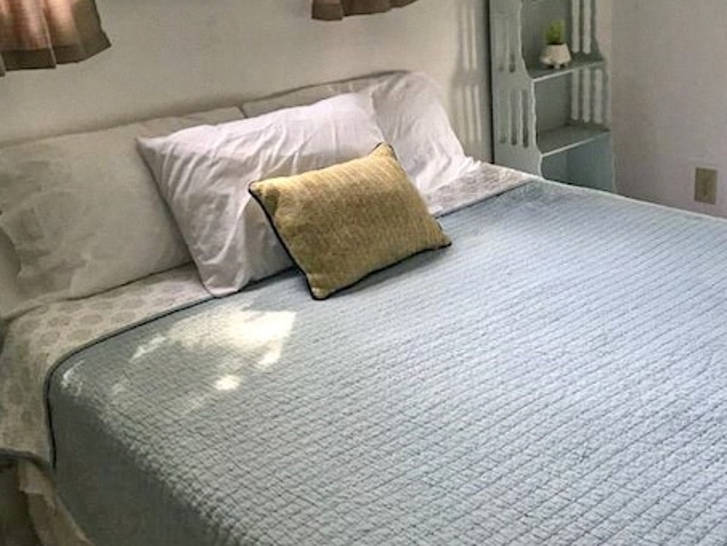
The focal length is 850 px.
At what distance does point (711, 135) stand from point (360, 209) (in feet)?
5.63

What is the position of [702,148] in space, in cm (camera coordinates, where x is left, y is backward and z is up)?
(-125, -307, 46)

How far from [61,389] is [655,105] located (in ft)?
7.96

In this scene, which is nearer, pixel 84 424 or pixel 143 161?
pixel 84 424

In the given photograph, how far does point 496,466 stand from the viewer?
4.10 feet

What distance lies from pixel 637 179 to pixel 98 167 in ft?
7.21

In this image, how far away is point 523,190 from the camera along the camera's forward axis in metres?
2.40

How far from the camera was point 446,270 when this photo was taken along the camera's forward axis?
1.93 m

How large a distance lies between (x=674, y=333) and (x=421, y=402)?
0.52 meters

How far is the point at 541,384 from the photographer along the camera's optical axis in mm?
1445

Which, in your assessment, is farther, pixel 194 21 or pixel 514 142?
pixel 514 142

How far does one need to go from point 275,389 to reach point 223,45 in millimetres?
1097

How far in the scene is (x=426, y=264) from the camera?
198 cm

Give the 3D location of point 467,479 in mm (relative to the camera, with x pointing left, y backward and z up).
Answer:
(-150, -1231, -295)

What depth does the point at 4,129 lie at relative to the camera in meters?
1.94

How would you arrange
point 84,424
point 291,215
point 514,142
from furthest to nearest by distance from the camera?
point 514,142 > point 291,215 > point 84,424

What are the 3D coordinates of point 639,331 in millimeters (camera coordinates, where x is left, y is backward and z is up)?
(-522, -1591, -111)

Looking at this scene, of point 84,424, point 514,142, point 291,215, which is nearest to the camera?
point 84,424

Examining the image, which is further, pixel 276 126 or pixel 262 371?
pixel 276 126

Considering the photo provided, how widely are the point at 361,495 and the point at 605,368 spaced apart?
52 centimetres

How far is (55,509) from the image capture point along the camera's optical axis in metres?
1.88

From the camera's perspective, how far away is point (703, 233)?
203 cm

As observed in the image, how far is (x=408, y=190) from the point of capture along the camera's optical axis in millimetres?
2035
